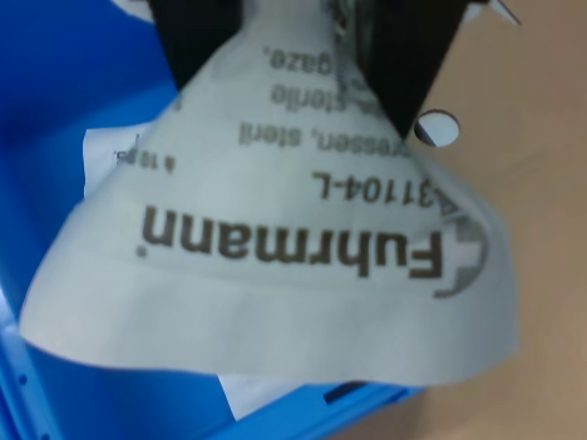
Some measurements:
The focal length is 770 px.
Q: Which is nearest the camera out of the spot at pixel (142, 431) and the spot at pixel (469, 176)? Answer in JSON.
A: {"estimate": "spot at pixel (142, 431)"}
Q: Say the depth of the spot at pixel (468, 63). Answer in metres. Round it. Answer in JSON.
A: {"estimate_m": 0.45}
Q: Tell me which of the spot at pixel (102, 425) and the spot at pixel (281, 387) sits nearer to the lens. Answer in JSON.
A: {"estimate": "spot at pixel (102, 425)"}
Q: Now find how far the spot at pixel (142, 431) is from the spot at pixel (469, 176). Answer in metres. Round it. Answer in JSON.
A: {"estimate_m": 0.21}
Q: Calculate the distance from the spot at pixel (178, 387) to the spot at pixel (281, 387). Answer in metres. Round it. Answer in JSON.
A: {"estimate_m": 0.05}
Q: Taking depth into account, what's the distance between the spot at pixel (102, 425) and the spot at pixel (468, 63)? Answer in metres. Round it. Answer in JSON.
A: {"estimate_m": 0.28}
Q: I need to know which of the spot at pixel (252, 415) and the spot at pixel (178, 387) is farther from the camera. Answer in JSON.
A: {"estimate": "spot at pixel (178, 387)"}
